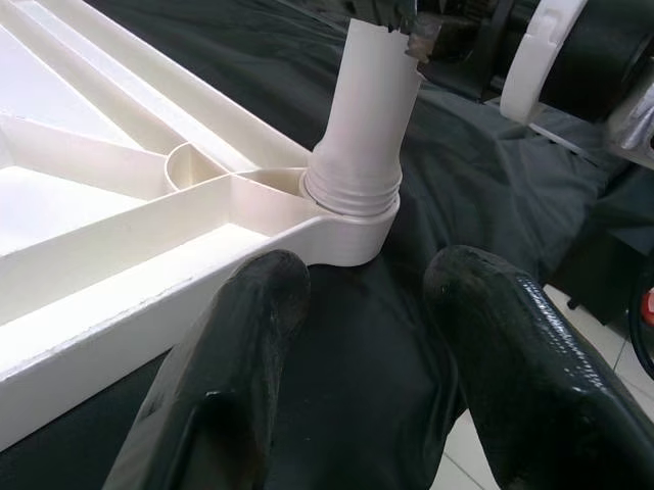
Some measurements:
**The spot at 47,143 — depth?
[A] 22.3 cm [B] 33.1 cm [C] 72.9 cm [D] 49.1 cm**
A

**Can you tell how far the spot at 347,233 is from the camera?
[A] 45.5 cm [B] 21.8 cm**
B

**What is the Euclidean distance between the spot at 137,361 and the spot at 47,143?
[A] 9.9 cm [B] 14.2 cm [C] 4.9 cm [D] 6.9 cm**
B

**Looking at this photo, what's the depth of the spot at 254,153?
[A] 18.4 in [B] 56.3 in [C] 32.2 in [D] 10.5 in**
D

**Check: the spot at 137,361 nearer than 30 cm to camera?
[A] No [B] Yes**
B

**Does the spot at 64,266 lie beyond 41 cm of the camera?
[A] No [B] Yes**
A

